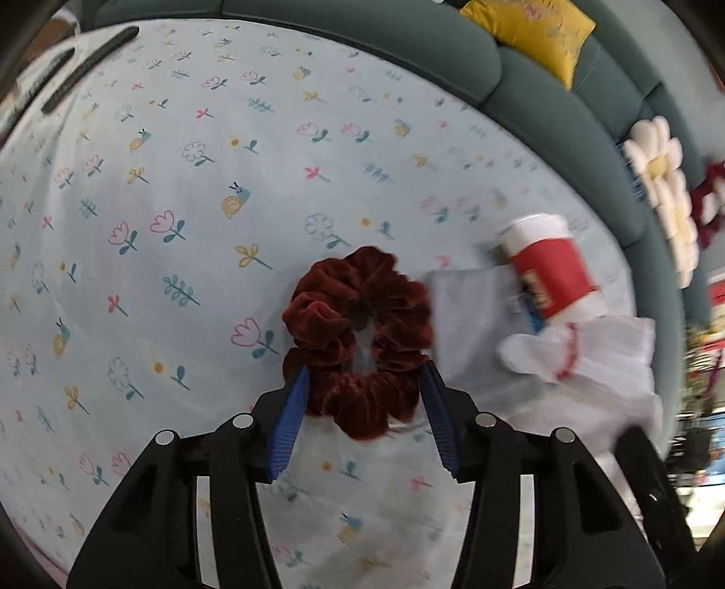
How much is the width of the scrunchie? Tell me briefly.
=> Around 0.065 m, I'd say.
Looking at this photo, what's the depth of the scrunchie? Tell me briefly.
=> Depth: 0.125 m.
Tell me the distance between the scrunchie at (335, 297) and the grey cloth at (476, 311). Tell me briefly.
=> About 0.097 m, straight-line.
